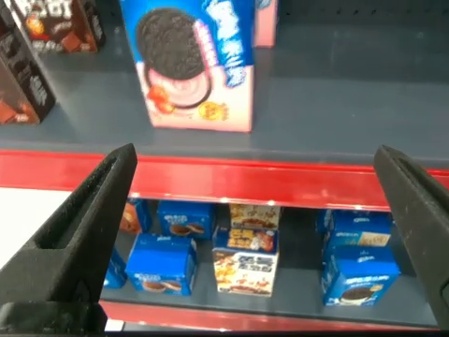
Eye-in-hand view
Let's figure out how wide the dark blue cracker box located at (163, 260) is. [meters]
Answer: Close to 0.124 m.
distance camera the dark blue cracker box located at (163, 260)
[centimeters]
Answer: It's 55.2 cm away.
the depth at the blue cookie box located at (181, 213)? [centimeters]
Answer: Looks like 62.3 cm.
